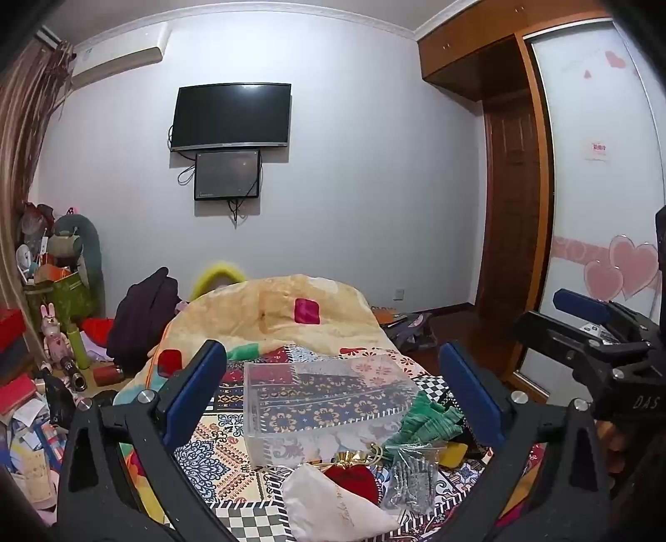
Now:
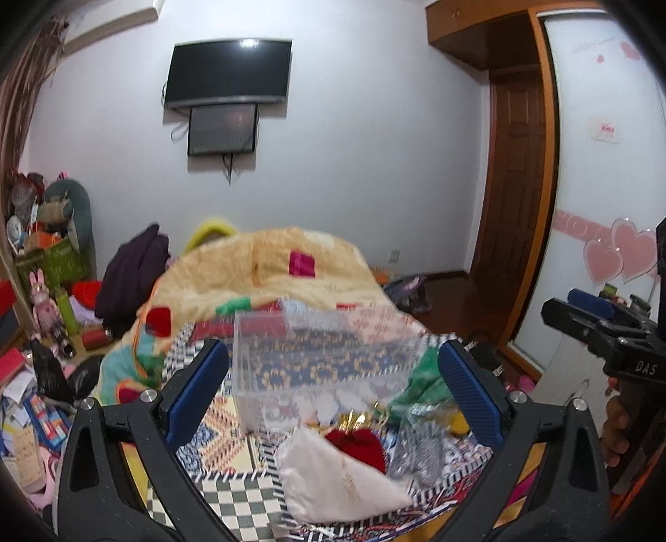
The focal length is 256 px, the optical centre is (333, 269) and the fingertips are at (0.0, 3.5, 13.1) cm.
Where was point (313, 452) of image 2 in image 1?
[313, 484]
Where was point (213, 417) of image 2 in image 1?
[225, 454]
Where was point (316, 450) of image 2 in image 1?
[316, 482]
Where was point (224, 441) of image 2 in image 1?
[236, 475]
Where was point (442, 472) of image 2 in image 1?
[433, 502]
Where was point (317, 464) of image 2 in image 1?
[317, 494]
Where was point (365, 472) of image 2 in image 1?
[359, 502]
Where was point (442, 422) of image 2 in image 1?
[432, 458]
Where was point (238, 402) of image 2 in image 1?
[248, 442]
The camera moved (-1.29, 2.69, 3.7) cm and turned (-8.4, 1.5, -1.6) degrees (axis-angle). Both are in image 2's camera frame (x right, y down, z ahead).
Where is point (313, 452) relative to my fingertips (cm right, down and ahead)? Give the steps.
Match in image 1: (313, 484)
Lens distortion: too large to triangulate
Depth by eye ≈ 17.5 cm
Right of the camera ≈ -1.7 cm
Down from the camera ≈ 15.4 cm
Offset = (right, down, depth) − fingertips = (-1.7, 15.4, 17.5) − (0.0, 3.5, 13.1) = (-1.7, 11.9, 4.4) cm
Between the fingers? no
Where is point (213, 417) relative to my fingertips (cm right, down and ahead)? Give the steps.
Match in image 1: (225, 454)
Lens distortion: too large to triangulate
Depth by eye ≈ 25.4 cm
Right of the camera ≈ -14.9 cm
Down from the camera ≈ 18.4 cm
Offset = (right, down, depth) − fingertips = (-14.9, 18.4, 25.4) − (0.0, 3.5, 13.1) = (-14.9, 14.9, 12.3) cm
Between the fingers? no
